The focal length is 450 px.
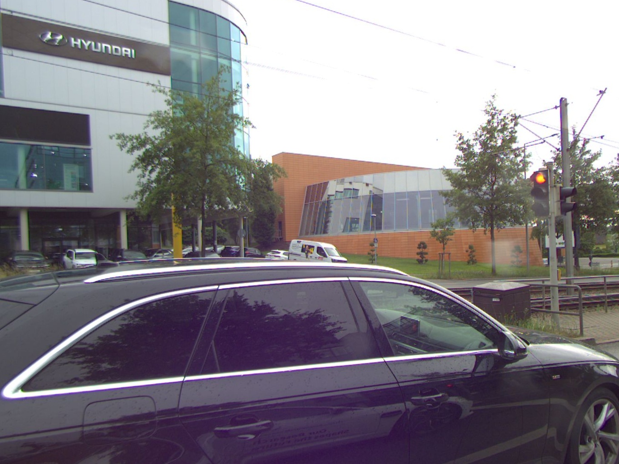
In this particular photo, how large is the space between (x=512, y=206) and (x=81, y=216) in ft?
137

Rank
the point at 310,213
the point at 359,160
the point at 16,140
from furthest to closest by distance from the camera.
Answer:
the point at 359,160 → the point at 310,213 → the point at 16,140

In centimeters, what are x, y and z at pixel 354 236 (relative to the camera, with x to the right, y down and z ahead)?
(561, 55, 5558)

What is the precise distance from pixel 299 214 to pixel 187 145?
38.3m

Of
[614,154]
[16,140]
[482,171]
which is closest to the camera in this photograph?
[16,140]

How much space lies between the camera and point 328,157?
68.4 meters

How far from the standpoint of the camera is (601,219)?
42655mm

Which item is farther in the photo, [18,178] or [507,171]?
[507,171]

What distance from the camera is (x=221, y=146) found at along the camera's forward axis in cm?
2357

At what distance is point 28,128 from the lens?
98.0 feet

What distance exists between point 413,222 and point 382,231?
1175cm

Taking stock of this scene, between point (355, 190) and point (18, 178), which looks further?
point (355, 190)

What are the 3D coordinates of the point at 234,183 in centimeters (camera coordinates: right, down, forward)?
(-400, -247, 2434)

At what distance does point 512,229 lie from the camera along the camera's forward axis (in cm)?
5426

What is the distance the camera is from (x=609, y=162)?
49.6 metres

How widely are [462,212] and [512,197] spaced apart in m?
3.94

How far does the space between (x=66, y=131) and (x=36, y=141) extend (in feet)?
6.27

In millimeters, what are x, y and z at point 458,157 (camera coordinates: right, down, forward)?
(12521, -6008, 37629)

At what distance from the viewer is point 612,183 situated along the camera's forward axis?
156ft

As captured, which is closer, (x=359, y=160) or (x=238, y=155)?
(x=238, y=155)

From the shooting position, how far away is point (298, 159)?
65.2 metres

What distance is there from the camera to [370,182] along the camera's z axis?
56381mm

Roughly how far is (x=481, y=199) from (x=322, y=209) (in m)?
28.0
